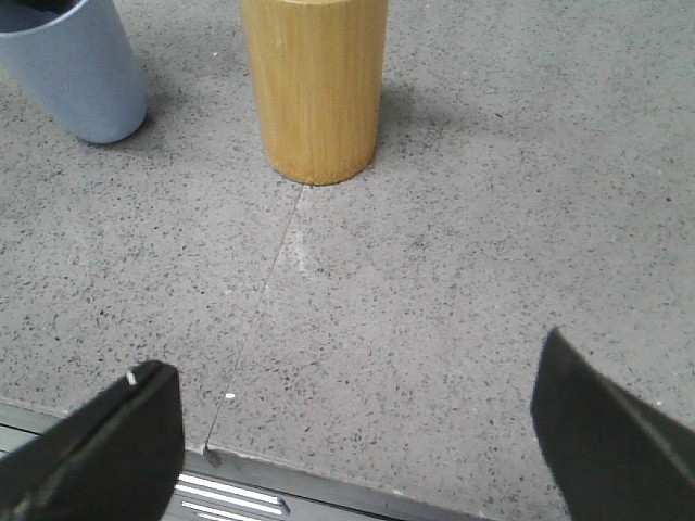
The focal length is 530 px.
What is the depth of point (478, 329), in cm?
30.1
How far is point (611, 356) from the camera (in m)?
0.291
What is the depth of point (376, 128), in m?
0.357
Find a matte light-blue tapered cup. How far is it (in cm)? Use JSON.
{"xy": [73, 60], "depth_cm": 31.5}
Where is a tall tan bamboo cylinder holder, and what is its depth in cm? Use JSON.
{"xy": [315, 49], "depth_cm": 27.4}
